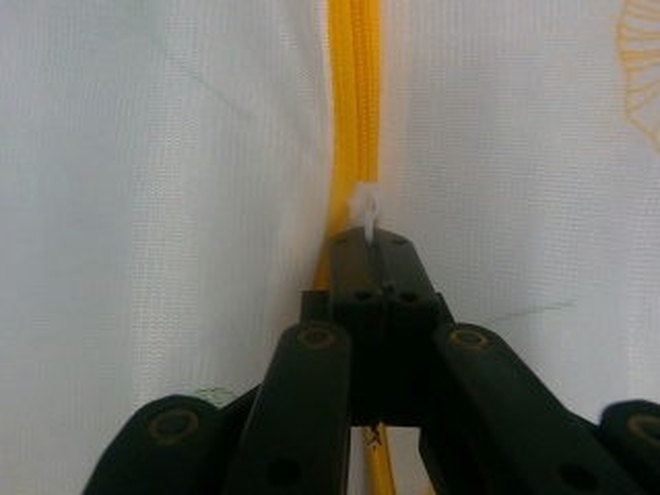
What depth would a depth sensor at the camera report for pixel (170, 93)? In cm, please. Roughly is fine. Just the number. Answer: 12
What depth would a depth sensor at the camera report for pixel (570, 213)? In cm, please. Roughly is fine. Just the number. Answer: 14
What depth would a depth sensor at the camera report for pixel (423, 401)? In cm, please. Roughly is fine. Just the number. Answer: 8
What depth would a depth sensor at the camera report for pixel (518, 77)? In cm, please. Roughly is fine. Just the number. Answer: 14
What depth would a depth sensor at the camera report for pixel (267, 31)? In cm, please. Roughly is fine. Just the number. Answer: 12
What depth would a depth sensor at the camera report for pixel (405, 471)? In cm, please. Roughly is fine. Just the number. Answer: 11
